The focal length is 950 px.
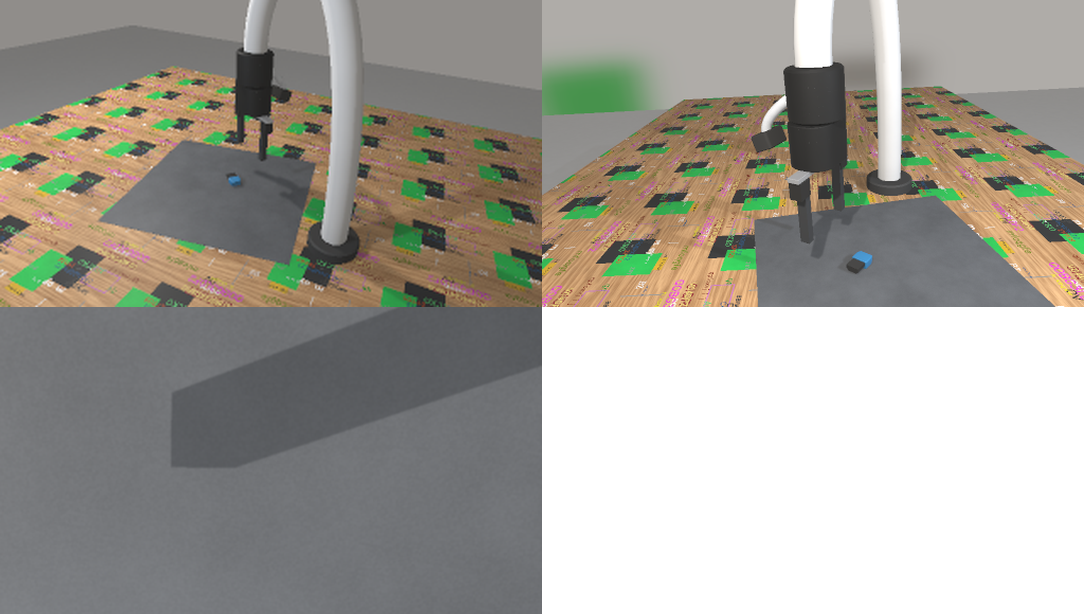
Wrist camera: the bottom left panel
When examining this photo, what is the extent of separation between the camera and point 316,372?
0.171 meters

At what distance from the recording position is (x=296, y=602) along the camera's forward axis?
18.7 centimetres

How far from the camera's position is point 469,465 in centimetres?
18.1

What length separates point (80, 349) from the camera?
0.540ft

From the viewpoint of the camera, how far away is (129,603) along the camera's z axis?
18.3 cm

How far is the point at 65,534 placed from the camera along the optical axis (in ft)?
0.579
